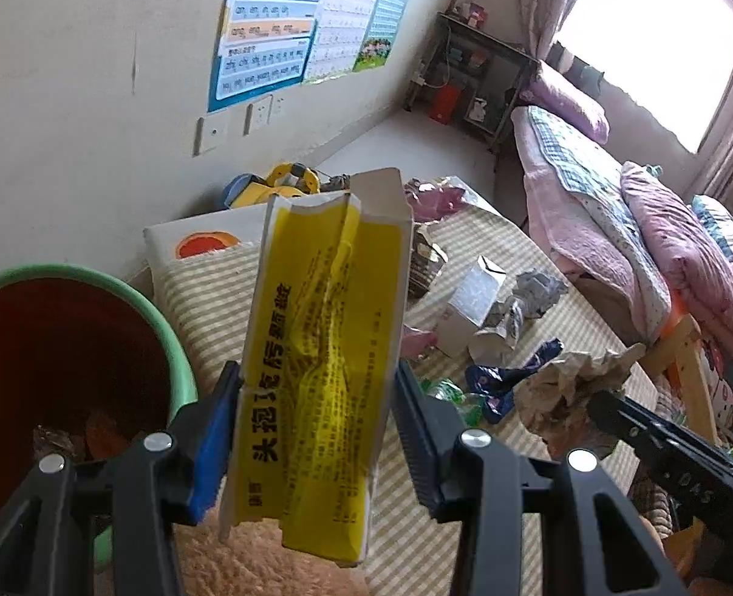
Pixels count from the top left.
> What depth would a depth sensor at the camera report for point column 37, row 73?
24.7 centimetres, roughly.
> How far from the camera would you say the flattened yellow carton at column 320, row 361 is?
The camera is 10.3 centimetres from the flattened yellow carton at column 320, row 361.
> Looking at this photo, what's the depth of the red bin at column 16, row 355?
The red bin at column 16, row 355 sits about 23.2 centimetres away.
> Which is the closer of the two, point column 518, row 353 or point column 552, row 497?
Point column 552, row 497 is closer.
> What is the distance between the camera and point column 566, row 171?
89.1 centimetres, roughly.
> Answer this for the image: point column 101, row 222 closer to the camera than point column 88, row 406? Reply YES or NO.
NO.
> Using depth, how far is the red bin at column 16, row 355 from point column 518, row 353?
About 52.4 centimetres.
